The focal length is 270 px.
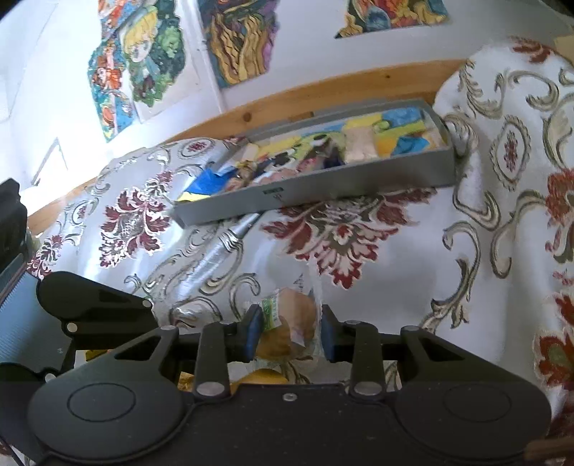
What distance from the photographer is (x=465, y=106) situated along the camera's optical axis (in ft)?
0.763

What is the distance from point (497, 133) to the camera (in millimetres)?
190

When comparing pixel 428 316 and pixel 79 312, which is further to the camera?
pixel 428 316

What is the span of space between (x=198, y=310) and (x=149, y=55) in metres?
0.740

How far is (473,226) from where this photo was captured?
0.164m

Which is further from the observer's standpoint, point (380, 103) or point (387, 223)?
point (380, 103)

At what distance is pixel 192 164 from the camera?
1.435 feet

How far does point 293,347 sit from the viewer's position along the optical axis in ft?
0.420

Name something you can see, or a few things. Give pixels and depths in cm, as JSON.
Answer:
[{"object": "gray tray", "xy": [323, 186], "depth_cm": 25.5}]

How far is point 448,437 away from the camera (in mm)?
35

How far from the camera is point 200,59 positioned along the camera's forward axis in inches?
19.94

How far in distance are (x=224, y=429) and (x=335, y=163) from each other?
28.5cm

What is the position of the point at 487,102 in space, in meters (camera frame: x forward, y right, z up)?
(0.204, 0.218, 0.160)

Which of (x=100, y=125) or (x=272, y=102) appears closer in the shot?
(x=272, y=102)

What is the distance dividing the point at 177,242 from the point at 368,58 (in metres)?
0.479

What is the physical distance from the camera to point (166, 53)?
0.518 meters

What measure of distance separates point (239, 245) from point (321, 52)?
0.435 meters

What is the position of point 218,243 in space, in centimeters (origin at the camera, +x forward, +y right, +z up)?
(28.7, -7.9, 0.4)
